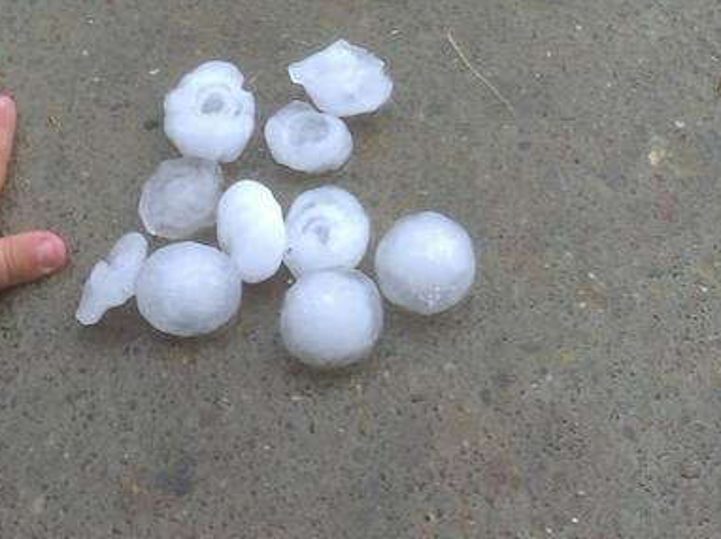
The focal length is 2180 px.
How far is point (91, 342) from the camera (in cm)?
96.7
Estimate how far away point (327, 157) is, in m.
1.008
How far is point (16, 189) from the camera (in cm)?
102.0
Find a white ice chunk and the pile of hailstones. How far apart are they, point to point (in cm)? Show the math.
White ice chunk: at (251, 230), depth ≈ 97.5 cm
Pile of hailstones: at (261, 225), depth ≈ 97.5 cm
Gap across the image ≈ 0.5 cm
Depth gap = 97.5 − 97.5 = 0.0 cm
Total distance = √(gap across the image² + depth gap²) = √(0.5² + 0.0²) = 0.5 cm
